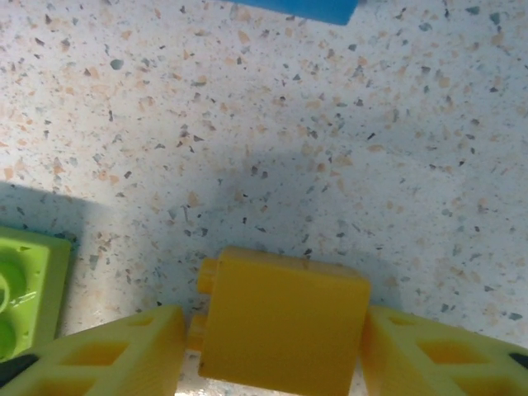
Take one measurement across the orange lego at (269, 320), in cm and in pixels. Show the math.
Real size ≈ 3.8 cm
Edge pixels: (208, 310), (360, 337)
Apparent size = √((360 - 208)² + (337 - 310)²) = 154 px
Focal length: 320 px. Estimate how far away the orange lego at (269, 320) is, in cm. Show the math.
Distance from the camera = focal length · real size / apparent size = 320 · 3.8 / 154 = 7.9 cm
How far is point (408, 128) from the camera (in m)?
0.093
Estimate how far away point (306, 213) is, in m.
0.094
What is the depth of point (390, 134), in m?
0.093
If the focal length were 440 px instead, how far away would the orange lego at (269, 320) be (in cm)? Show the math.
Distance from the camera = focal length · real size / apparent size = 440 · 3.8 / 154 = 10.9 cm
